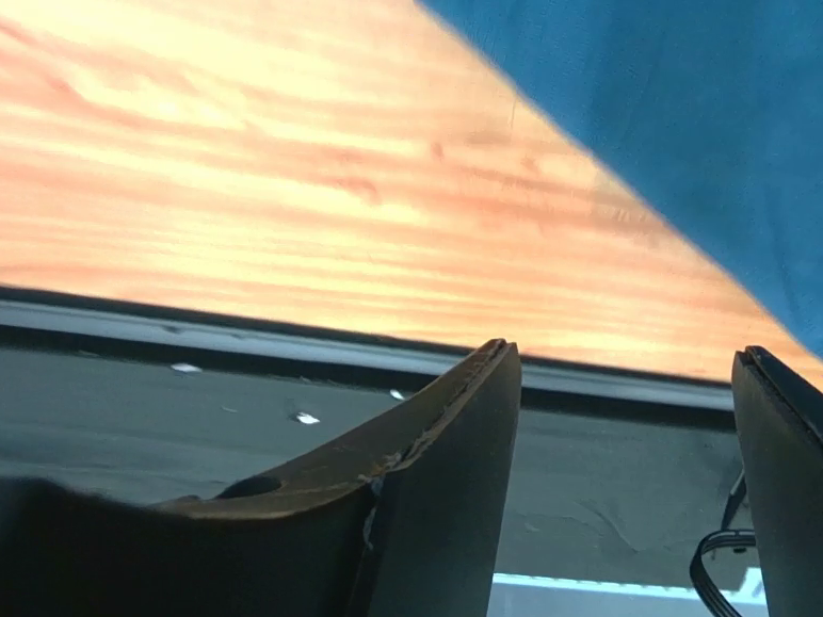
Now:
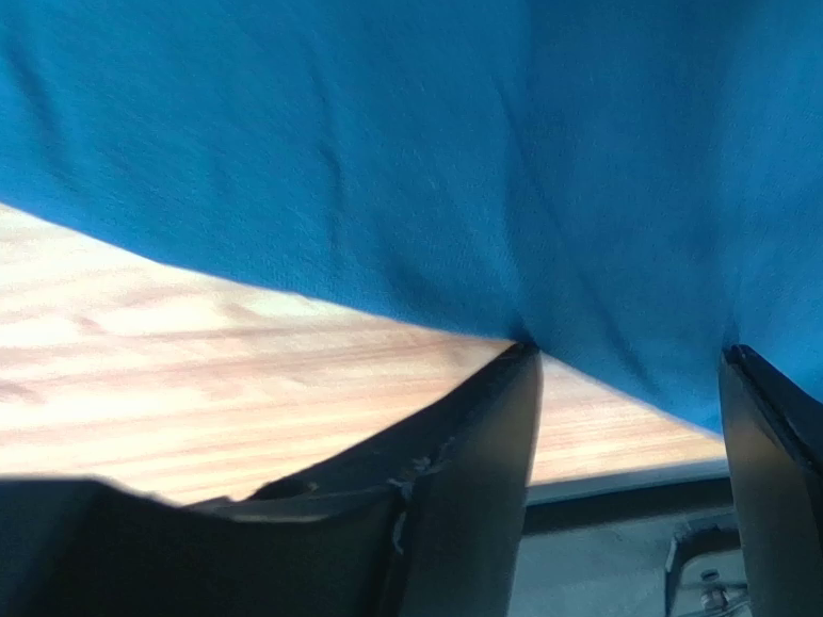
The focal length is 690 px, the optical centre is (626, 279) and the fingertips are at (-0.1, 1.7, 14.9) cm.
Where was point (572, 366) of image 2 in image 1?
[729, 270]
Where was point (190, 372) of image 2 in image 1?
[477, 204]
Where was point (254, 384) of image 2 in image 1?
[511, 225]
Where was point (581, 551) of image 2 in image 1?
[669, 451]
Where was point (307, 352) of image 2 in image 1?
[556, 209]
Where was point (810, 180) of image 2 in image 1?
out of view
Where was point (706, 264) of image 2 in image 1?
out of view
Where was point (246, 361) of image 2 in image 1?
[515, 206]
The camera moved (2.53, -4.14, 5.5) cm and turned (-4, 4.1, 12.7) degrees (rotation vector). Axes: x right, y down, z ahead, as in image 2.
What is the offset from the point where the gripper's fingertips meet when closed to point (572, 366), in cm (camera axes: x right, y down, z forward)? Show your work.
Match in image 1: (729, 270)
Lens distortion: small
Without the rotation = (729, 270) rotated by (4, -4.1, -12.7) degrees = (670, 205)
Shift in y = 205 - 366 = -161 px
Pixels from centre = 205 - 279 = -74 px
Depth = (focal length * move down - pixels from centre * move ahead) / shift = (690 * (-4.14) - (-74) * 5.5) / (-161) = (-2856.6 - (-407)) / (-161) = -2449.6 / (-161) = 15.2 cm
Right of the camera = (x - centre x) * depth / focal length = (572 - 626) * 15.2 / 690 = -1.2 cm
Down from the camera = (y - centre y) * depth / focal length = (366 - 279) * 15.2 / 690 = 1.9 cm
From the fingertips = (right, down, depth) - fingertips = (-1.2, 1.9, 15.2) - (-0.1, 1.7, 14.9) = (-1.1, 0.2, 0.3) cm
Between the fingers? yes
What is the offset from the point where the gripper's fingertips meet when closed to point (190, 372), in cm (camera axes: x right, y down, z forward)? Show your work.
Match in image 1: (477, 204)
Lens distortion: small
Without the rotation = (477, 204) rotated by (4, -4.1, -12.7) degrees = (405, 195)
Shift in x = 405 - 190 = 215 px
Pixels from centre = 405 - 626 = -221 px
Depth = (focal length * move right - pixels from centre * move ahead) / shift = (690 * 2.53 - (-221) * 5.5) / 215 = (1745.7 - (-1215.5)) / 215 = 2961.2 / 215 = 13.8 cm
Right of the camera = (x - centre x) * depth / focal length = (190 - 626) * 13.8 / 690 = -8.7 cm
Down from the camera = (y - centre y) * depth / focal length = (372 - 279) * 13.8 / 690 = 1.9 cm
From the fingertips = (right, down, depth) - fingertips = (-8.7, 1.9, 13.8) - (-0.1, 1.7, 14.9) = (-8.6, 0.2, -1.1) cm
Between the fingers? no
